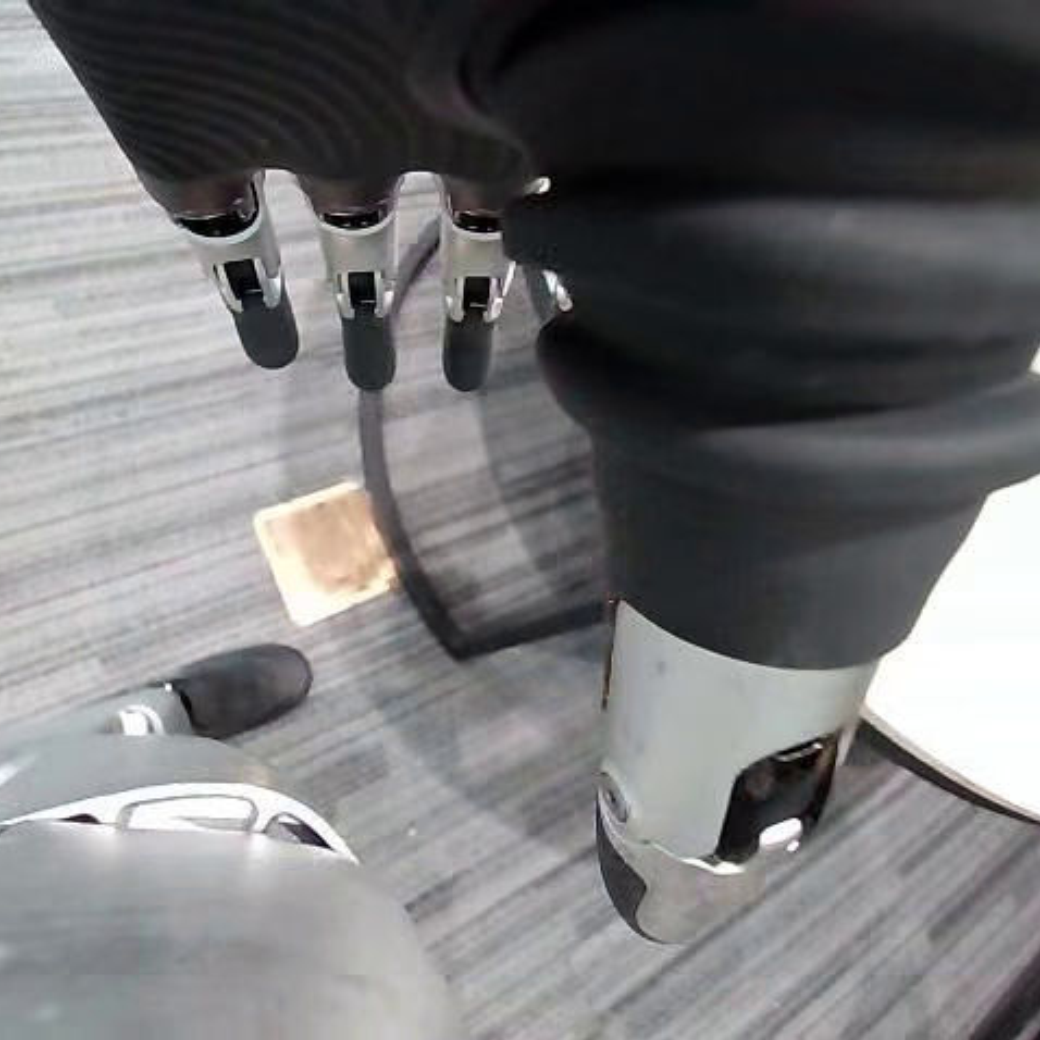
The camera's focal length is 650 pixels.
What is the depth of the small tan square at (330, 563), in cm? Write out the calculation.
True size ≈ 10.1 cm
Edge pixels: (304, 496), (348, 607)
Apparent size = √((348 − 304)² + (607 − 496)²) = 119 px
Depth = focal length × true size / apparent size = 650 × 10.1 / 119 = 55.2 cm
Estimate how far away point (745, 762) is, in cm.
7.5
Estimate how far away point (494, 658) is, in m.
0.550
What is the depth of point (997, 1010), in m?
0.591
